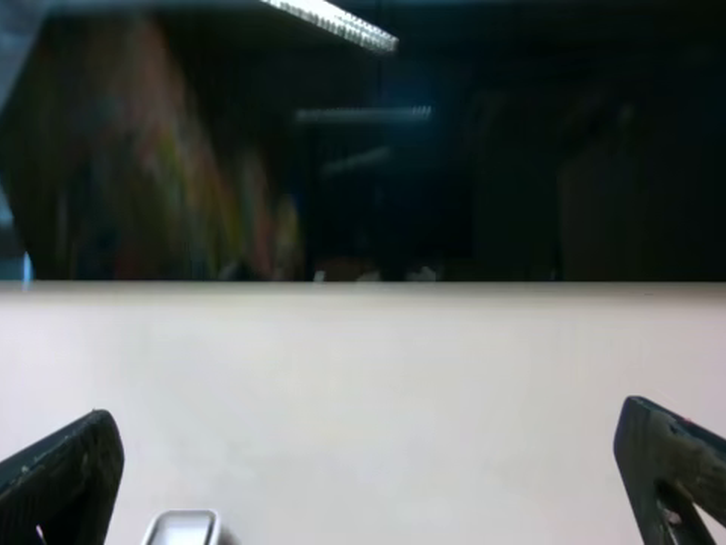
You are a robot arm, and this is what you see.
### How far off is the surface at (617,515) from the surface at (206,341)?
Somewhere around 56.7cm.

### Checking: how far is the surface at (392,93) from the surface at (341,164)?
About 11.3cm apart.

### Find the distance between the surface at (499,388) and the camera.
It's roughly 62.2cm from the lens.

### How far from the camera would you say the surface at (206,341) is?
Roughly 65.1cm.

